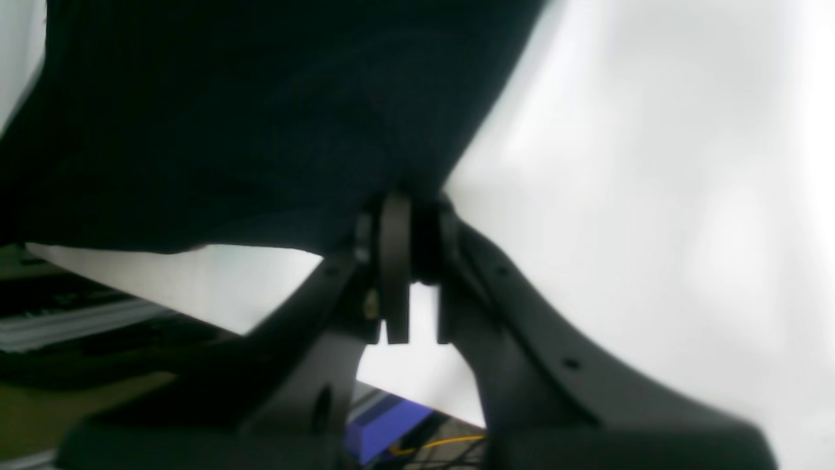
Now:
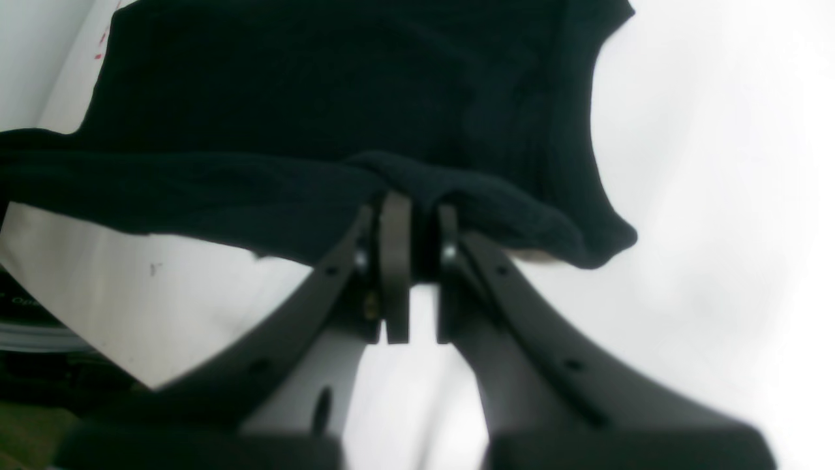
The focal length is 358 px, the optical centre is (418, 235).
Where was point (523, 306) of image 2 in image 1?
on the gripper
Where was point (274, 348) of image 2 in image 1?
on the gripper
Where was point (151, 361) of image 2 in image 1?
[149, 272]
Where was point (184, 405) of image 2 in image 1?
on the gripper
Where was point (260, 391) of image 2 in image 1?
on the gripper
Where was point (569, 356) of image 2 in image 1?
on the gripper
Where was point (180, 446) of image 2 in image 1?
on the gripper
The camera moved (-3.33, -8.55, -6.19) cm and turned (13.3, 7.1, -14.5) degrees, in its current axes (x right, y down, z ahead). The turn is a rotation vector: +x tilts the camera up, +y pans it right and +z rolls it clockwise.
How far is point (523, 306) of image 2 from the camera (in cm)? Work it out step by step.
Match in image 1: it moves with the camera, so can't triangulate
Depth by eye ≈ 7.1 cm
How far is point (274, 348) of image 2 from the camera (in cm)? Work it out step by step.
Match in image 1: it moves with the camera, so can't triangulate
Depth by eye ≈ 6.0 cm
